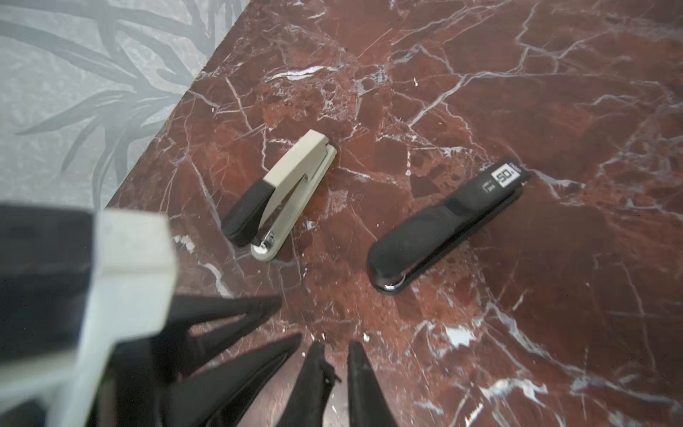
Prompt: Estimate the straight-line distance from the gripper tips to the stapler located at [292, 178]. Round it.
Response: 7 inches

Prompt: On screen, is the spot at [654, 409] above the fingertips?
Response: no

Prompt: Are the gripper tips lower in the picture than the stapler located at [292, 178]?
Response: yes

